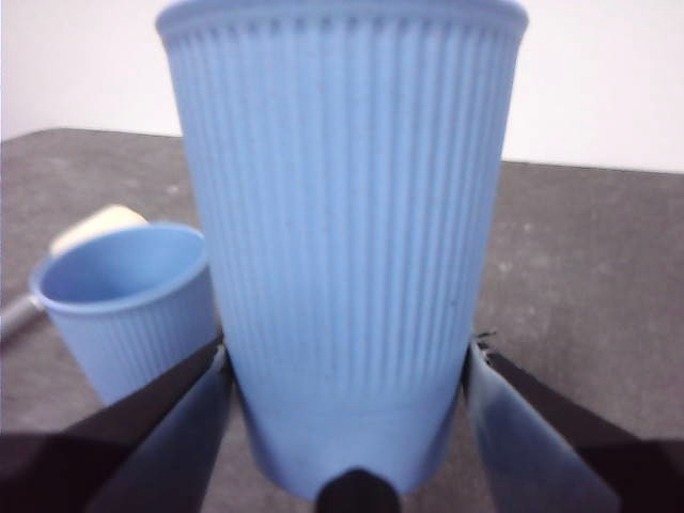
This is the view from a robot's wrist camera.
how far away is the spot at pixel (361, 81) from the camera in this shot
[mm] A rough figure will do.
70
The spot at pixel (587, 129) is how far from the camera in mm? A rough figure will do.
588
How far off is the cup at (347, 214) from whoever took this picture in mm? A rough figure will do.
80
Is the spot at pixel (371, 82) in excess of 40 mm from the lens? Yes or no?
Yes
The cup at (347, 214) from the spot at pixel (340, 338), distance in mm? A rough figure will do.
26
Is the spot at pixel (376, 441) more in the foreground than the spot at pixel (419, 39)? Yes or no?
No
